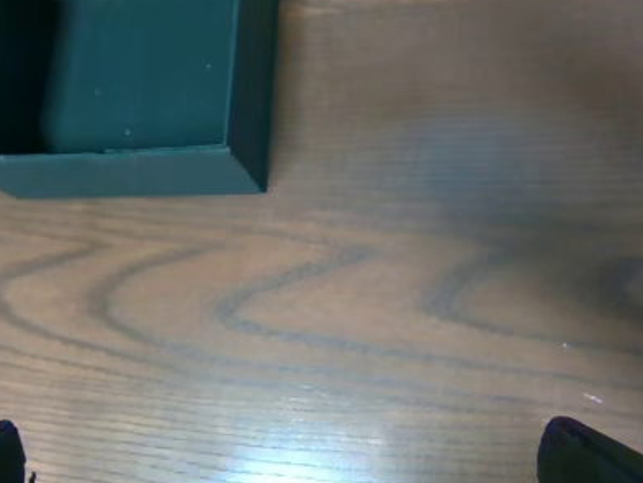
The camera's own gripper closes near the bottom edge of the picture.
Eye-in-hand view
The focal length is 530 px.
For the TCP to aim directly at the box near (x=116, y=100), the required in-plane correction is 12.6cm to the left and 1.8cm up.
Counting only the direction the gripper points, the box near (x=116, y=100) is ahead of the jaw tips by 36.1cm.
